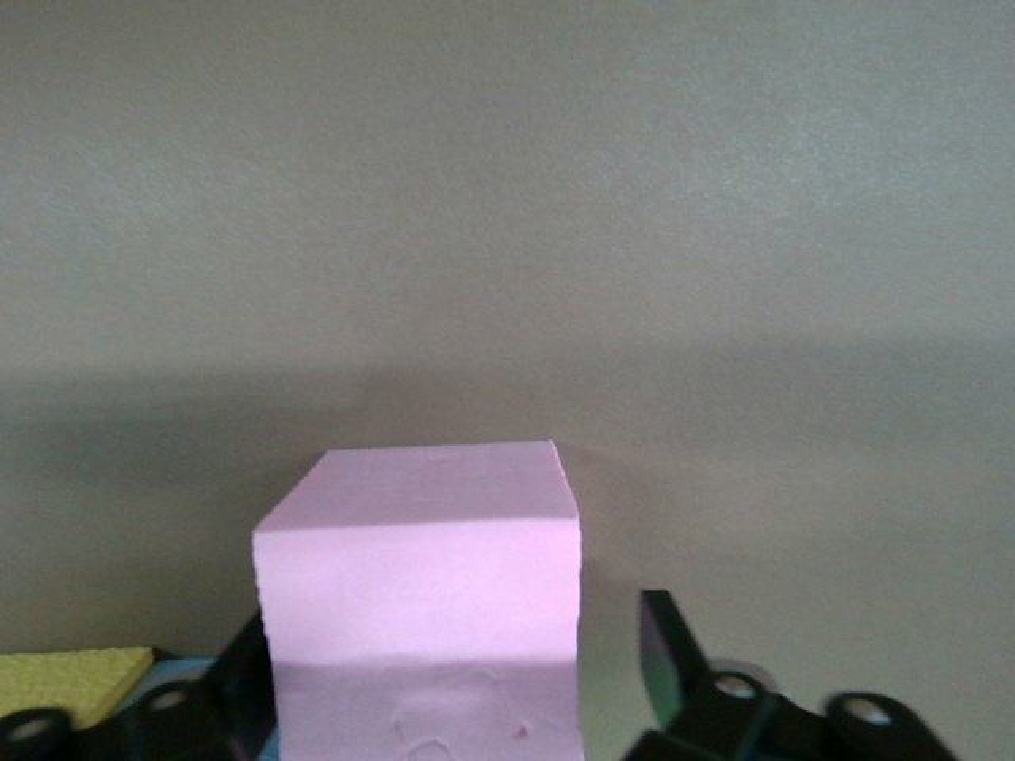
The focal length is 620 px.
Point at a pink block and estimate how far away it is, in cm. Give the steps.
Position in the image: (421, 566)
Edges: (263, 605), (580, 601)
Span in the image = sqrt((580 - 263)**2 + (605 - 601)**2) = 317 px
Physical span ~ 5.8 cm
Distance from the camera = focal length * physical span / span in the image = 620 * 5.8 / 317 = 11.3 cm
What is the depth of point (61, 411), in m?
0.167
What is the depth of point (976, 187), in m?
0.164
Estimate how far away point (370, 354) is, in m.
0.165
